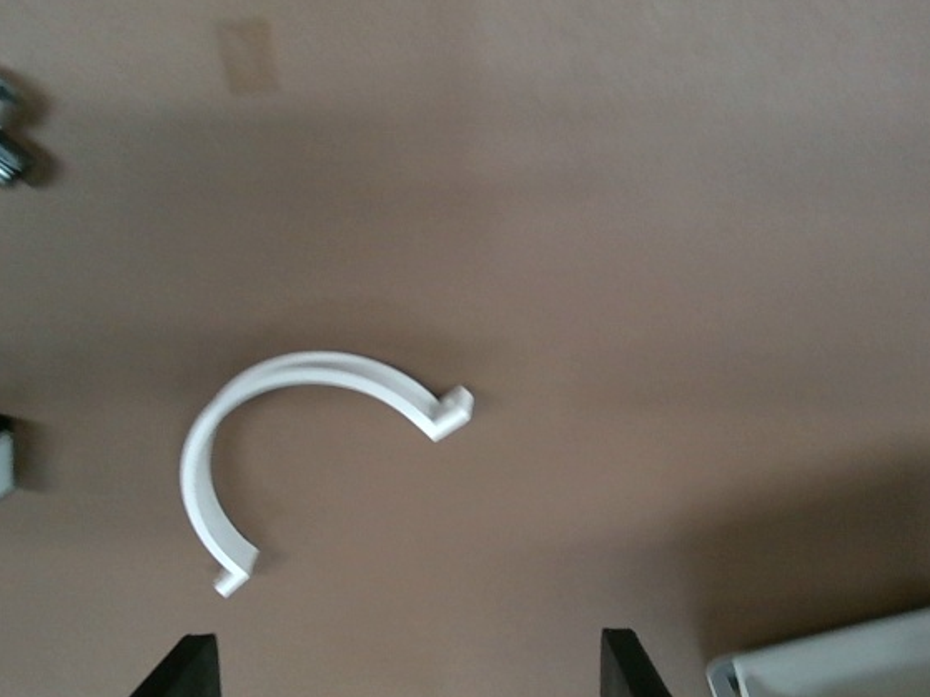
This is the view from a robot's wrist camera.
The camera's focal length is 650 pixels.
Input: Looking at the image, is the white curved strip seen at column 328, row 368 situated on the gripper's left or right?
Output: Going by the photo, left.
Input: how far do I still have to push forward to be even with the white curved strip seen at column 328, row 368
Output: 181 millimetres forward.
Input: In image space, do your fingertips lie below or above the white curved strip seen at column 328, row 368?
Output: In the image, the fingertips are below the white curved strip seen at column 328, row 368.
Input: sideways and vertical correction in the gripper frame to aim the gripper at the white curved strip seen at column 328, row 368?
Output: Shift 56 millimetres left and 63 millimetres up.
